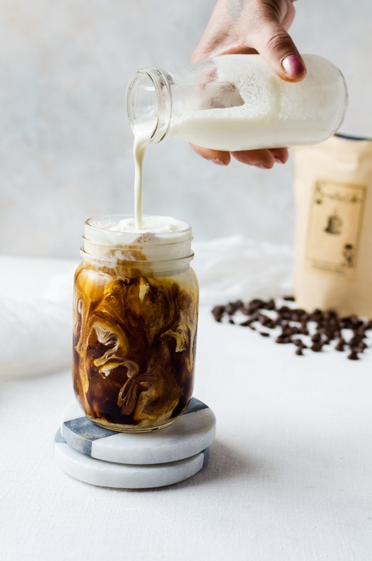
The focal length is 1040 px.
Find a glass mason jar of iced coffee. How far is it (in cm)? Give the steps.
Position in the image: (135, 323)
Endpoints: (131, 430), (133, 218)
Size in the image = √((133 − 131)² + (430 − 218)²) = 212 px
Real size ≈ 13.1 cm
Depth = focal length × real size ÷ size in the image = 1040 × 13.1 ÷ 212 = 64.3 cm
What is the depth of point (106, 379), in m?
0.644
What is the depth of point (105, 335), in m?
0.642
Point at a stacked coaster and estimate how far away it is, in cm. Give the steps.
Position in the image: (135, 449)
Endpoints: (54, 454), (210, 443)
Size in the image = √((210 − 54)² + (454 − 443)²) = 156 px
Real size ≈ 9.8 cm
Depth = focal length × real size ÷ size in the image = 1040 × 9.8 ÷ 156 = 65.3 cm
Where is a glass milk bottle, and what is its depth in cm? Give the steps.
Position in the image: (238, 103)
Endpoints: (127, 103), (346, 103)
Size in the image = 346 − 127 = 219 px
Real size ≈ 14.3 cm
Depth = focal length × real size ÷ size in the image = 1040 × 14.3 ÷ 219 = 67.9 cm
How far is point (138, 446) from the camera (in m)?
0.645
